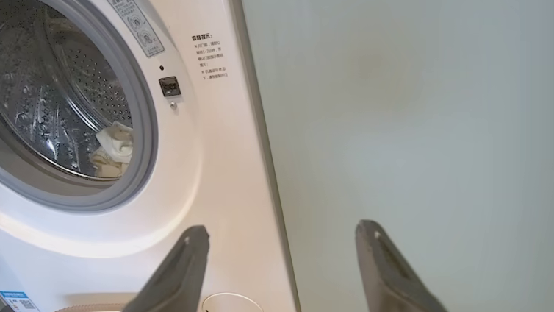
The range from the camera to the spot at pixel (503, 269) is 47.4 centimeters.
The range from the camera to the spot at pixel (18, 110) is 69.4 centimeters.
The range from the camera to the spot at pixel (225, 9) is 36.3 centimeters.
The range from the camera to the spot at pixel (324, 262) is 50.7 centimeters.
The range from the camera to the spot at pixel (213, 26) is 37.3 centimeters.
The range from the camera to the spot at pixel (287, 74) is 38.7 centimeters.
